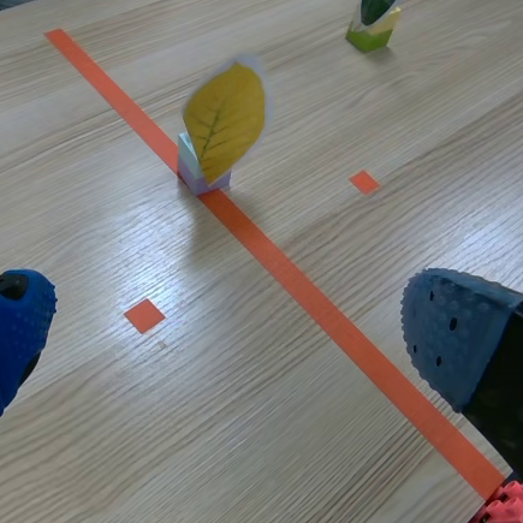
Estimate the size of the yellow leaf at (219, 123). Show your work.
True size ≈ 6.0 cm
Endpoints: (194, 144), (264, 88)
Apparent size = √((264 − 194)² + (144 − 88)²) = 90 px
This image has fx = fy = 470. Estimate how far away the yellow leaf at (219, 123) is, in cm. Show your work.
Depth = focal length × true size / apparent size = 470 × 6.0 / 90 = 31.3 cm
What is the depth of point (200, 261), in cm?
34.1
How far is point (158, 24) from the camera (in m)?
0.487
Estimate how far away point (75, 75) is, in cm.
44.0
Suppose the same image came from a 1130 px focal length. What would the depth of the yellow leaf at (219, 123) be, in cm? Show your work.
Depth = focal length × true size / apparent size = 1130 × 6.0 / 90 = 75.3 cm
